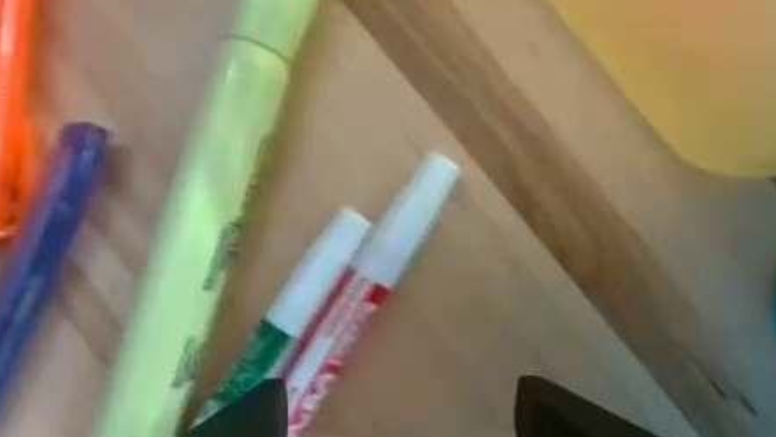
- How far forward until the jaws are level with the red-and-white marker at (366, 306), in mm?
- Roughly 22 millimetres ahead of the tips.
